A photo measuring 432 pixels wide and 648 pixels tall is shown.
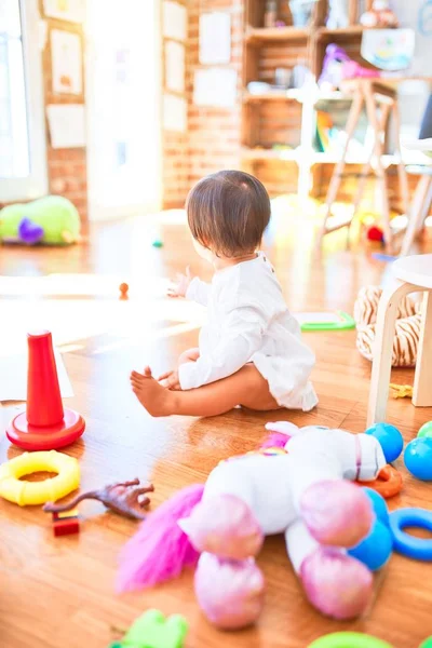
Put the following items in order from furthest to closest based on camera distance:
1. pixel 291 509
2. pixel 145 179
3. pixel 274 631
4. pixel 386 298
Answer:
1. pixel 145 179
2. pixel 386 298
3. pixel 291 509
4. pixel 274 631

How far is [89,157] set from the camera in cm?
349

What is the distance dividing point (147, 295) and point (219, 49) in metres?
2.70

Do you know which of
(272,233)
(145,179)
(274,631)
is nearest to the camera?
(274,631)

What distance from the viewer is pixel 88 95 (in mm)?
3379

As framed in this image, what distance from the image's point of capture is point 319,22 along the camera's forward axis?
3785mm

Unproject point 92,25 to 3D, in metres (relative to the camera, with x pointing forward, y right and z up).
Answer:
(3.35, -0.64, 1.55)

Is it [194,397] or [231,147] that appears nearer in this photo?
[194,397]

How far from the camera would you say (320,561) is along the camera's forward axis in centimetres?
63

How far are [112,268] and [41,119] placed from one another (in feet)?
3.75

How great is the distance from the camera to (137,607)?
0.64m

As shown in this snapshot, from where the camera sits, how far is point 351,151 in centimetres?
372

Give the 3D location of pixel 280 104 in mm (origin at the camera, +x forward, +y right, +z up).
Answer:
(4207, 419, 1432)

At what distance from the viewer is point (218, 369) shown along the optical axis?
1.02 metres

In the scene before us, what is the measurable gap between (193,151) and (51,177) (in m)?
1.41

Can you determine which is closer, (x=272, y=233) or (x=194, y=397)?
(x=194, y=397)

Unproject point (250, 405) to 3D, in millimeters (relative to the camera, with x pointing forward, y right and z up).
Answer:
(1096, 58, -138)

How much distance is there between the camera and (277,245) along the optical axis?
288 cm

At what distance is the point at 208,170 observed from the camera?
4.30 meters

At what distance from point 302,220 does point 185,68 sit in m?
1.36

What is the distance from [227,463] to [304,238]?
2465 millimetres

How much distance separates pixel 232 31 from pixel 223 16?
11 centimetres

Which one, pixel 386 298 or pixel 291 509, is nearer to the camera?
pixel 291 509
